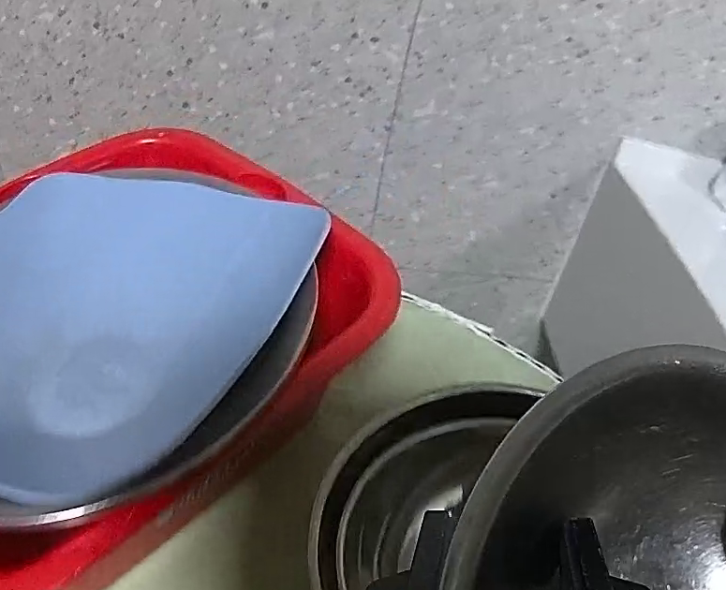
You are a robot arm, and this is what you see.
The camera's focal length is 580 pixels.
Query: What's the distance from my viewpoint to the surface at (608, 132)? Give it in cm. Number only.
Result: 103.2
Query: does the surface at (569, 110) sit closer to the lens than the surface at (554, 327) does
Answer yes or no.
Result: yes
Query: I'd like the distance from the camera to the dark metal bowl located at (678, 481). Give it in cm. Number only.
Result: 12.3
